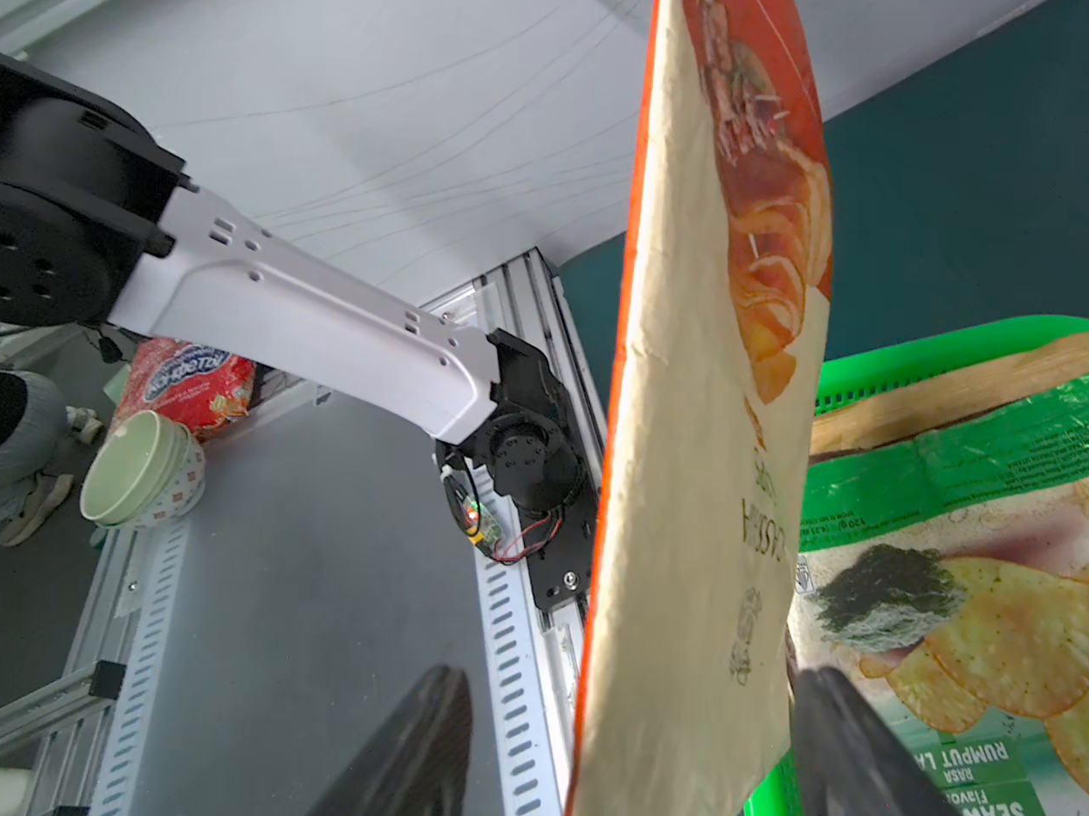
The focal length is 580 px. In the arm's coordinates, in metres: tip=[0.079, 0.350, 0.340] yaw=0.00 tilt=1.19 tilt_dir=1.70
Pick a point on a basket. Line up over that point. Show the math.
Basket: at (983, 339)
Going straight down, the gripper lands at: (623, 701)
Gap right in the image ≈ 0.167 m
Gap up in the image ≈ 0.231 m
Image right, in the arm's axes = (cos(yaw), sin(yaw)) = (cos(0.00), sin(0.00)) = (1.000, 0.000)
Image up, in the arm's axes = (-sin(yaw), cos(yaw)) = (0.000, 1.000)
Move = gap right × image right + gap up × image up = 0.167 × (1.000, 0.000) + 0.231 × (0.000, 1.000) = (0.167, 0.231) m
New position = tip + move = (0.079, 0.350) + (0.167, 0.231) = (0.246, 0.581) m
Length of the move = √(0.167² + 0.231²) = 0.285 m
Lined up before the move (within 0.02 m)? 0.285 ≥ 0.02, so no
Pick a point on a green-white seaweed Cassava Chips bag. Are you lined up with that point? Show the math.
Green-white seaweed Cassava Chips bag: at (1073, 583)
Going straight down, the gripper lands at: (623, 701)
Gap right in the image ≈ 0.147 m
Gap up in the image ≈ 0.079 m
Image right, in the arm's axes = (cos(yaw), sin(yaw)) = (cos(0.00), sin(0.00)) = (1.000, 0.000)
Image up, in the arm's axes = (-sin(yaw), cos(yaw)) = (0.000, 1.000)
Move = gap right × image right + gap up × image up = 0.147 × (1.000, 0.000) + 0.079 × (0.000, 1.000) = (0.147, 0.079) m
New position = tip + move = (0.079, 0.350) + (0.147, 0.079) = (0.226, 0.429) m
Length of the move = √(0.147² + 0.079²) = 0.167 m
Lined up (within 0.02 m)? 0.167 ≥ 0.02, so no
